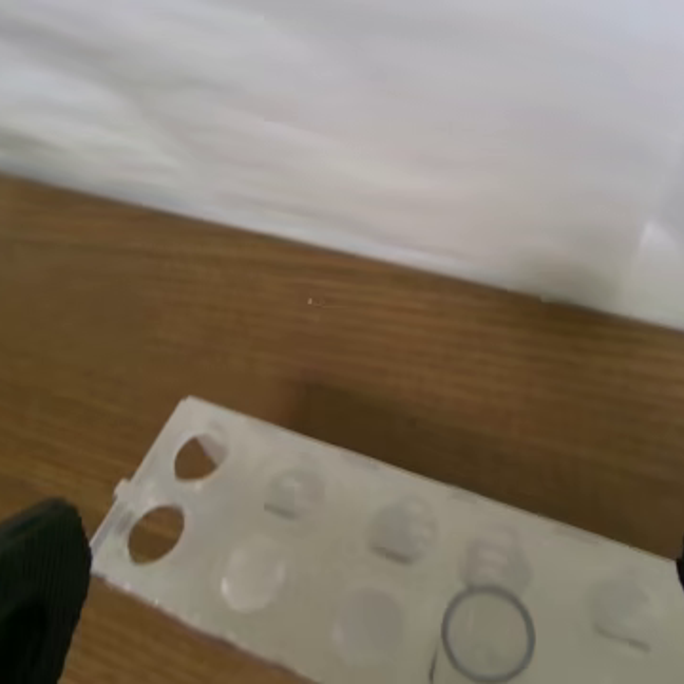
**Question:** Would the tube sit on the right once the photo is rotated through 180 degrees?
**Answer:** no

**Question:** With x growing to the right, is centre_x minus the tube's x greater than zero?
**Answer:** no

